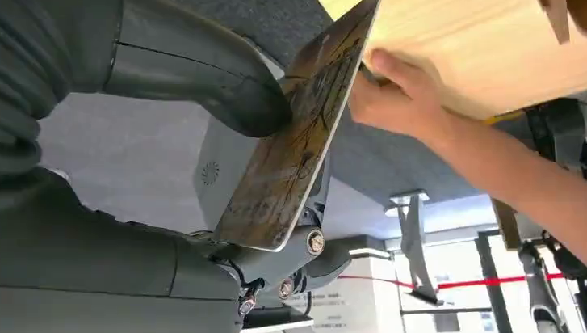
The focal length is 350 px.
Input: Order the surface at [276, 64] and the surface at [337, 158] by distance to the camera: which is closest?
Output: surface at [276, 64]
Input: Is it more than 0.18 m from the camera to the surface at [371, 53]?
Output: Yes.
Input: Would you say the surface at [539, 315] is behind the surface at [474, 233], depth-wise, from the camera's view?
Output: No.
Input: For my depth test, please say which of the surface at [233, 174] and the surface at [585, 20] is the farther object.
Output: surface at [233, 174]
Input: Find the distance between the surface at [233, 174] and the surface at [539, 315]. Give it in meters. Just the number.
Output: 1.56
